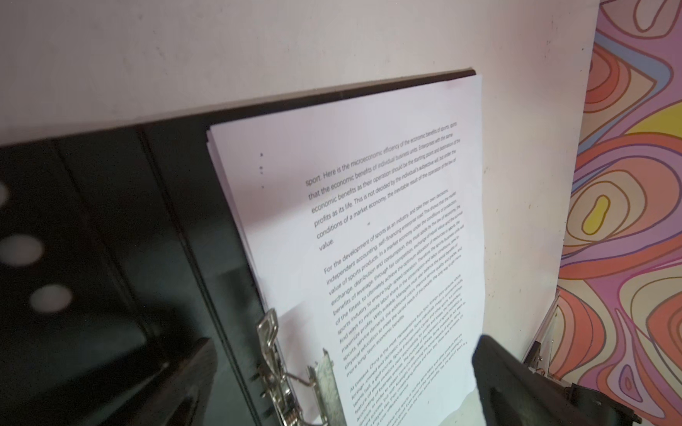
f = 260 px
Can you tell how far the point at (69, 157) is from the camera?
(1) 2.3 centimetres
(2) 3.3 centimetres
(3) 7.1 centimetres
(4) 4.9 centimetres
3
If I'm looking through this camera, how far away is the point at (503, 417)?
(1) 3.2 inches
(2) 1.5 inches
1
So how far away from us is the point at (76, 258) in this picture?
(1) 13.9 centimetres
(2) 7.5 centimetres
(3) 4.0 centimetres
2
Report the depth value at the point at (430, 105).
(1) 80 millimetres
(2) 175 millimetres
2
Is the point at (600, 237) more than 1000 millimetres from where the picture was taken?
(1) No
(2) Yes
1
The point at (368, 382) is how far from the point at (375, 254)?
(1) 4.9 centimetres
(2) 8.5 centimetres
2
